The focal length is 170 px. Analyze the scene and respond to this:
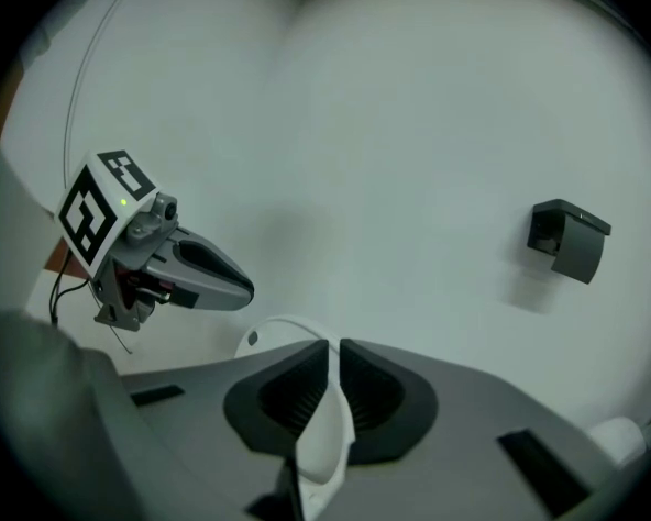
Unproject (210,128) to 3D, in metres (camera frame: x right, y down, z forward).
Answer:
(-0.466, -0.528, 0.479)

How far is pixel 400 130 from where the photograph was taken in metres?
0.345

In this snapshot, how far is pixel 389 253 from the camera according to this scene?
1.386 ft

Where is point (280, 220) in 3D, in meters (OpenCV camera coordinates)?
(-0.169, -0.151, 0.604)

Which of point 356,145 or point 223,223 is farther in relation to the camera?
point 223,223

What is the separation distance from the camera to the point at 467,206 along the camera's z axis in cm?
29.9

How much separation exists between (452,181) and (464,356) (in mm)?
464

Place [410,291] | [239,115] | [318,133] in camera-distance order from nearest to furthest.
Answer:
[410,291]
[318,133]
[239,115]

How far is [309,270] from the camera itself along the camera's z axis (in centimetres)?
56.9

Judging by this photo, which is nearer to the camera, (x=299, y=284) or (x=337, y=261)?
(x=337, y=261)

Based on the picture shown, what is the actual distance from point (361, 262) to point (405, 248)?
0.425 feet

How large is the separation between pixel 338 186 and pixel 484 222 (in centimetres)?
40.3

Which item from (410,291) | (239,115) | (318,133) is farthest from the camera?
(239,115)

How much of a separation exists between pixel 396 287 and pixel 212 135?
0.876 metres

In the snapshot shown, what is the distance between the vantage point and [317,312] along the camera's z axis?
575 mm

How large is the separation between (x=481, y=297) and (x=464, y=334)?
0.363 ft

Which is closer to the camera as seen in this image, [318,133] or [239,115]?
[318,133]

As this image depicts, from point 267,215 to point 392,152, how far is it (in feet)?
1.627

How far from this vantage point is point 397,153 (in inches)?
14.35

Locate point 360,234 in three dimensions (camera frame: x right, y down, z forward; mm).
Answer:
(99, -74, 459)

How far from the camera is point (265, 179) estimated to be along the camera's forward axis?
0.621 meters

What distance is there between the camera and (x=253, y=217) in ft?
2.196

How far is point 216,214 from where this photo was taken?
0.583m
